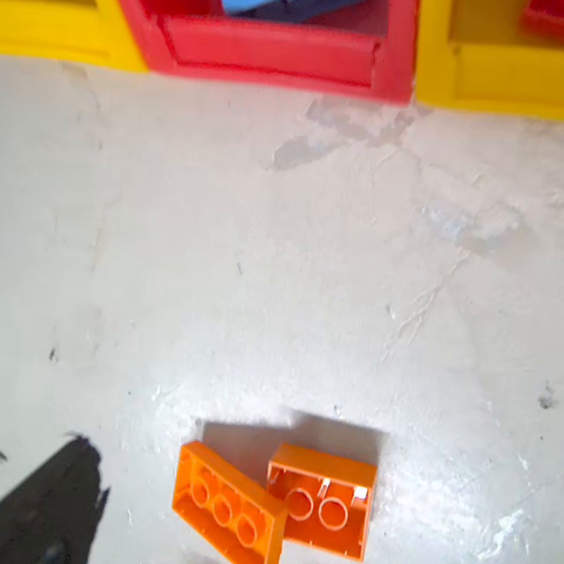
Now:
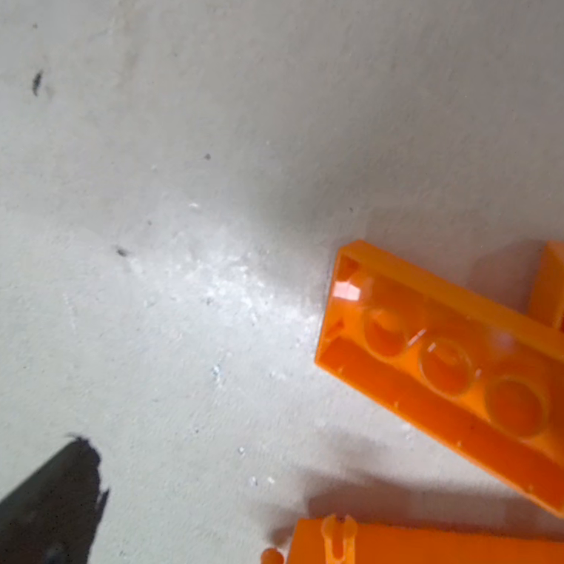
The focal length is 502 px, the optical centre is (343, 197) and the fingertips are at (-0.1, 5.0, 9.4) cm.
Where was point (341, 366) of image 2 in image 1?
[182, 509]
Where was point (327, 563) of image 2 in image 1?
out of view
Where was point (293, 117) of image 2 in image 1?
[168, 375]
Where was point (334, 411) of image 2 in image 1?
[190, 539]
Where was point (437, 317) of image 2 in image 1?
[218, 482]
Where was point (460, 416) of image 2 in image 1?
[229, 537]
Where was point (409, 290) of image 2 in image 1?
[208, 467]
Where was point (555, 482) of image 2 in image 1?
out of view
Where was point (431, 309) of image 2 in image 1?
[216, 478]
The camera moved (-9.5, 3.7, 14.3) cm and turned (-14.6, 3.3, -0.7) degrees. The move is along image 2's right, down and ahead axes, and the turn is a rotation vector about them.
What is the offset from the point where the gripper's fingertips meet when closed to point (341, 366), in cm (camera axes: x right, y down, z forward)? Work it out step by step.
Match in image 1: (182, 509)
Lens distortion: small
Corrected for the turn = (182, 509) rotated by (14.6, -3.3, 0.7) degrees = (167, 355)
Parallax in x = 167 − 341 = -174 px
Pixels from centre = 167 − 343 = -176 px
Depth = (focal length × move right − pixels from centre × move ahead) / parallax = (502 × (-9.5) − (-176) × 14.3) / (-174) = (-4769 − (-2516.8)) / (-174) = -2252.2 / (-174) = 12.9 cm
Right of the camera ≈ -0.1 cm
Down from the camera ≈ 4.1 cm
From the fingertips = (right, down, depth) − fingertips = (-0.1, 4.1, 12.9) − (-0.1, 5.0, 9.4) = (0.0, -0.9, 3.5) cm
Between the fingers? no
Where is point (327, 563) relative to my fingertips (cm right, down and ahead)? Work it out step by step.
Match in image 1: out of view, so can't triangulate
Estimated depth ≈ 13.5 cm
Right of the camera ≈ -0.4 cm
Down from the camera ≈ 9.2 cm
From the fingertips = (right, down, depth) − fingertips = (-0.4, 9.2, 13.5) − (-0.1, 5.0, 9.4) = (-0.3, 4.2, 4.1) cm
Between the fingers? no
